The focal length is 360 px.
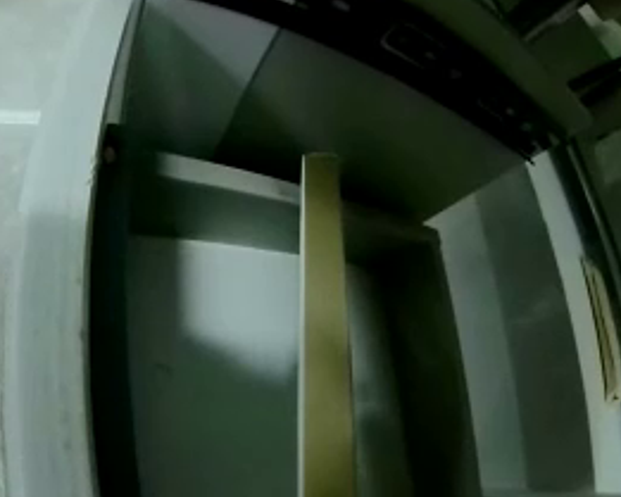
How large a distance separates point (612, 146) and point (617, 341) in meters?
0.259

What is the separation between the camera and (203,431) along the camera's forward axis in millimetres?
175

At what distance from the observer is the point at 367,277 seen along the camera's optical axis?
0.947 ft

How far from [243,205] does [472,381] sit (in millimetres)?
413

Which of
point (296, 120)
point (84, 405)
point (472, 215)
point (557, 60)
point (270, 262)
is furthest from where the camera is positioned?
point (472, 215)

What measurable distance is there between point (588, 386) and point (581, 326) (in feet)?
0.246

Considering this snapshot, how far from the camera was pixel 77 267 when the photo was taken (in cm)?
7.0

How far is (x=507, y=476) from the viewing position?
365 mm

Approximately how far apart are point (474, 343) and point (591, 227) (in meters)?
0.257

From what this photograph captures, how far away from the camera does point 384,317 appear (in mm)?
280

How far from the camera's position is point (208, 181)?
0.182 meters

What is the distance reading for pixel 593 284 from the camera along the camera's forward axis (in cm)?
42.1

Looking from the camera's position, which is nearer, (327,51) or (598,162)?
(327,51)

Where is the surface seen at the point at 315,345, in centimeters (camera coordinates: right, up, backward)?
(0.1, -2.9, -10.6)

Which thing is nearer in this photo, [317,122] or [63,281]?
[63,281]

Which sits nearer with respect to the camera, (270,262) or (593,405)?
(270,262)

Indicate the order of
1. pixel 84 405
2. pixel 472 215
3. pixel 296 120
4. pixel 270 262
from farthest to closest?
pixel 472 215, pixel 270 262, pixel 296 120, pixel 84 405

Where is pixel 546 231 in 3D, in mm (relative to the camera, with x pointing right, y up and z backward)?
(291, 35, -414)

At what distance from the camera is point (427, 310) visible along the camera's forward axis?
0.258 meters

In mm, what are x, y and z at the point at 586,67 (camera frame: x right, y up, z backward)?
(302, 228, -355)

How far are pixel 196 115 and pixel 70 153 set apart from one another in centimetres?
10.9

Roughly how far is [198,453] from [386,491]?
0.454ft

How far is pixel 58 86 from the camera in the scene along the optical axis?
3.38 inches
